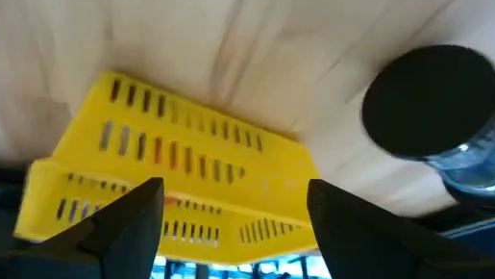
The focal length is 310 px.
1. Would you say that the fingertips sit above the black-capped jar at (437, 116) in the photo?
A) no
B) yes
A)
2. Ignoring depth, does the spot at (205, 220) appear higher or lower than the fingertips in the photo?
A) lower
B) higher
A)
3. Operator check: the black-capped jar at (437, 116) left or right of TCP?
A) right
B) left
A)
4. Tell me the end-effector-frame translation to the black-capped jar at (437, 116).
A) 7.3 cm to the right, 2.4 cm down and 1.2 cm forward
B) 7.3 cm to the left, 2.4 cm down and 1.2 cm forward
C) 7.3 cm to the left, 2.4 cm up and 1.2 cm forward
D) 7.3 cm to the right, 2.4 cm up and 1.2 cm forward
D)
